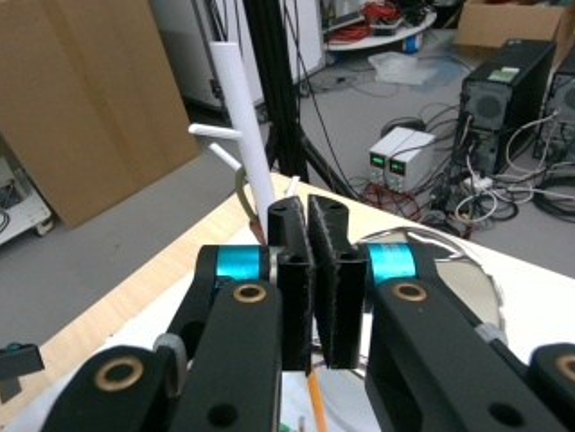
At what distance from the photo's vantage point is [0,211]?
1.711 metres

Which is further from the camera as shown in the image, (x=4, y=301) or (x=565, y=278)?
(x=4, y=301)

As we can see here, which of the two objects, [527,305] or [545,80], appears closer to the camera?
[527,305]

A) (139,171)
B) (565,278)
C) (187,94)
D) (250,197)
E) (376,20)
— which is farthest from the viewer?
(376,20)

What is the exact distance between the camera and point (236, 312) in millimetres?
65

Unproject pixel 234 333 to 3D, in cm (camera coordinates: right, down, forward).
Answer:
(-0.8, 1.8, 6.0)

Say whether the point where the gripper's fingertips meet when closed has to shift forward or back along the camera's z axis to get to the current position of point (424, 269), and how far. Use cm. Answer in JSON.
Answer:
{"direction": "back", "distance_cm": 2.8}

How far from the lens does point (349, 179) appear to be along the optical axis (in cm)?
166.0

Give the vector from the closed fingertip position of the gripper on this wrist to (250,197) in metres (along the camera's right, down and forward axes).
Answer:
(-0.060, -0.036, 0.494)

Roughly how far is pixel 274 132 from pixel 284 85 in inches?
6.80

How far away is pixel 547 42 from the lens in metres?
1.466

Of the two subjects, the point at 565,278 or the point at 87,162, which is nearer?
the point at 565,278

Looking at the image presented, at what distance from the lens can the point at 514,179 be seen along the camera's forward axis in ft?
4.745

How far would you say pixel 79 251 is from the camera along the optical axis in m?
1.561

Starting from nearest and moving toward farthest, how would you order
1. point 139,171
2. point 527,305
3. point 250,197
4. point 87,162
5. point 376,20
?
1. point 527,305
2. point 250,197
3. point 87,162
4. point 139,171
5. point 376,20

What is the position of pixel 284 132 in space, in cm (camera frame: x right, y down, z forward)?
(-1.1, -28.9, 135.1)

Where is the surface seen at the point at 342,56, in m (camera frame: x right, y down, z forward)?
(0.371, -1.091, 2.695)

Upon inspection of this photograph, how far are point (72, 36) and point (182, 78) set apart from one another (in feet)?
2.672

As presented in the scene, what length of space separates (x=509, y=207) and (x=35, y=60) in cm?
173.6

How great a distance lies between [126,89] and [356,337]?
1754mm

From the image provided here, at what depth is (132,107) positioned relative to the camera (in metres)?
1.644

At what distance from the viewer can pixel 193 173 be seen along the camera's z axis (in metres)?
1.867

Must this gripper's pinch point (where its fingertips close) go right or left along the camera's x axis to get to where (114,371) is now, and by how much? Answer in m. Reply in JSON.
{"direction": "left", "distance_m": 0.026}

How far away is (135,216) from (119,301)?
1.282m

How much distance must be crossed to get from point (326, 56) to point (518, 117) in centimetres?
138.6

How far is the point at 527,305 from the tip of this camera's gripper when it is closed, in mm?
357

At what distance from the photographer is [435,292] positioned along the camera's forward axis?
72mm
